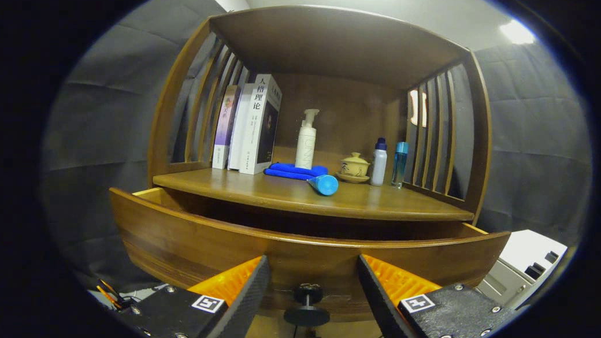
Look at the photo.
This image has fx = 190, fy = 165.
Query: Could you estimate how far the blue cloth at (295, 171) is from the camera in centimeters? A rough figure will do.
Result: 42
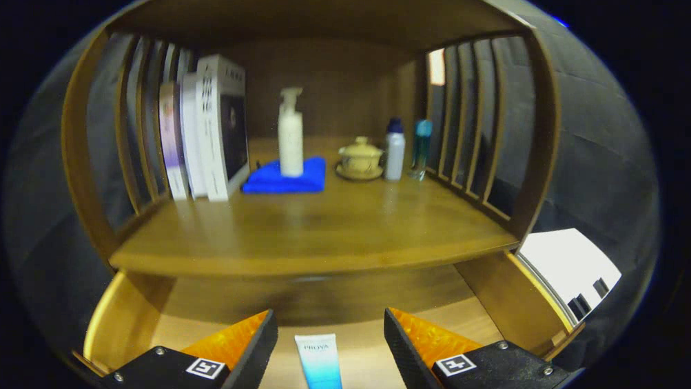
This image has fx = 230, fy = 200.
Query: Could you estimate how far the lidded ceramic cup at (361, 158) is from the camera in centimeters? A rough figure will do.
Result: 39
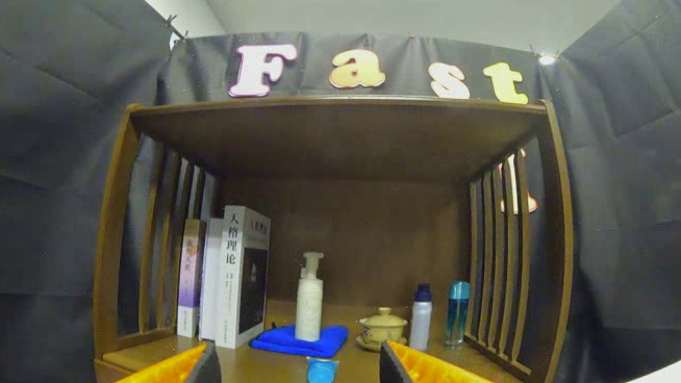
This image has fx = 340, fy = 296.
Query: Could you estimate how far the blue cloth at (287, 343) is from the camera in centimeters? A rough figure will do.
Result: 48
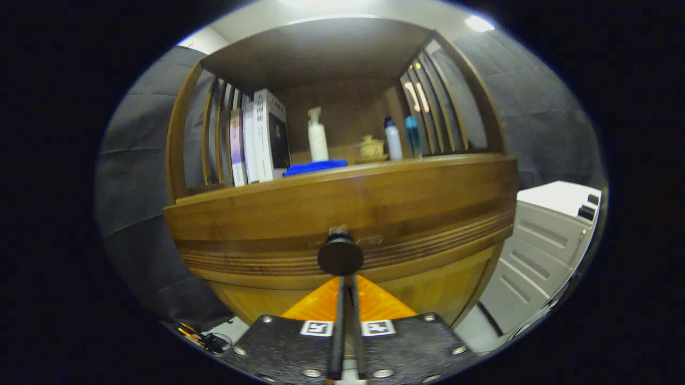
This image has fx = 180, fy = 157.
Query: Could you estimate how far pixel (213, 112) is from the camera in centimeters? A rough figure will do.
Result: 27
